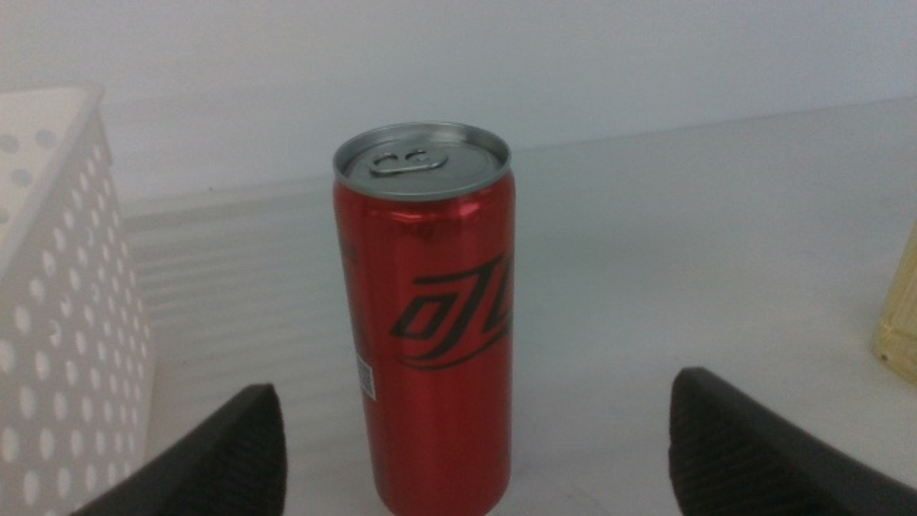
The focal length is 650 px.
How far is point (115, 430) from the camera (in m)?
0.254
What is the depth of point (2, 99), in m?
0.260
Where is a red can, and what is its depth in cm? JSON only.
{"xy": [427, 316], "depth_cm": 18.9}
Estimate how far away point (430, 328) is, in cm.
19.3
